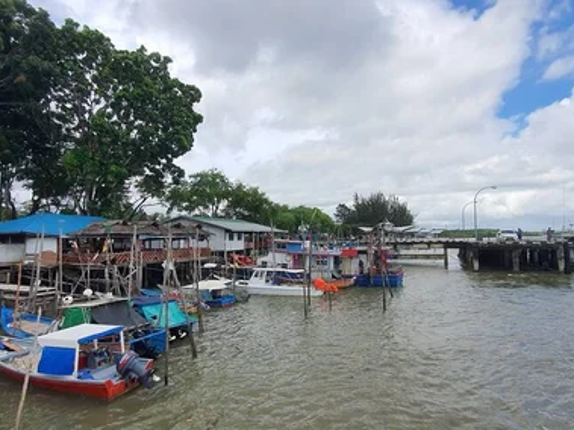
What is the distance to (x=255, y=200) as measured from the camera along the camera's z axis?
6729 centimetres

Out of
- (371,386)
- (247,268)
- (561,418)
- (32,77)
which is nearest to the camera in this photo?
(561,418)

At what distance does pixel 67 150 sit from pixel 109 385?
1177 inches

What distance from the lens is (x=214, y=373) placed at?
15.6 metres

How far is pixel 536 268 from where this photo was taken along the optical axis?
162 feet

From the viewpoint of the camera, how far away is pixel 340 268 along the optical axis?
4087 cm

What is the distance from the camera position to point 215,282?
2986 centimetres

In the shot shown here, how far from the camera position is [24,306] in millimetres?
20166

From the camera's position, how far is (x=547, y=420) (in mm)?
11508

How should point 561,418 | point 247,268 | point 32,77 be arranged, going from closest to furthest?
point 561,418 < point 32,77 < point 247,268

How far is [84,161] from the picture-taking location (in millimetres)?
33607

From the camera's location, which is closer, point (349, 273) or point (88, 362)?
point (88, 362)

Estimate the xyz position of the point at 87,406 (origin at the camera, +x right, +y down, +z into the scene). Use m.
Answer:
(-5.74, 5.52, 12.66)

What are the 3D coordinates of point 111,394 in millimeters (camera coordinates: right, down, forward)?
(-5112, 5243, 12797)

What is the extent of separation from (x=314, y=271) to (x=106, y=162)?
743 inches

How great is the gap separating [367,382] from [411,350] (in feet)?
14.7

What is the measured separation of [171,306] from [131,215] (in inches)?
1108

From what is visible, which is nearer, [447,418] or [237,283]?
[447,418]

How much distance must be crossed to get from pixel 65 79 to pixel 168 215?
92.2 ft

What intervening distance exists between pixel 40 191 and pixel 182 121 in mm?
16054

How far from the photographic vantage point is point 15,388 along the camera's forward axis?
14089 millimetres

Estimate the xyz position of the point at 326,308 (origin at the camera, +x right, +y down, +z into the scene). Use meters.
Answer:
(2.66, 6.23, 28.66)

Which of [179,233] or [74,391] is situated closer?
[74,391]
